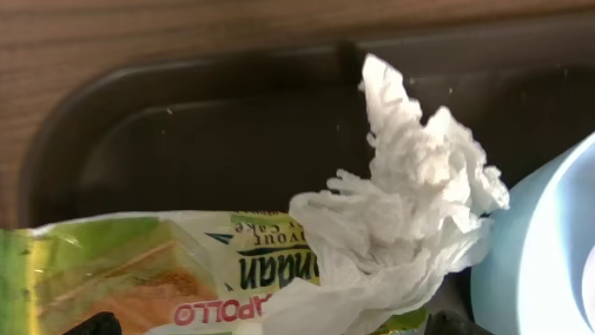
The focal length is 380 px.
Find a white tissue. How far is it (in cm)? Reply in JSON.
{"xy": [396, 231], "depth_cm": 11.4}
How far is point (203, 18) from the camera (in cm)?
15.9
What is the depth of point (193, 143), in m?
0.151
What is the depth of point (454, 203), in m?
0.112
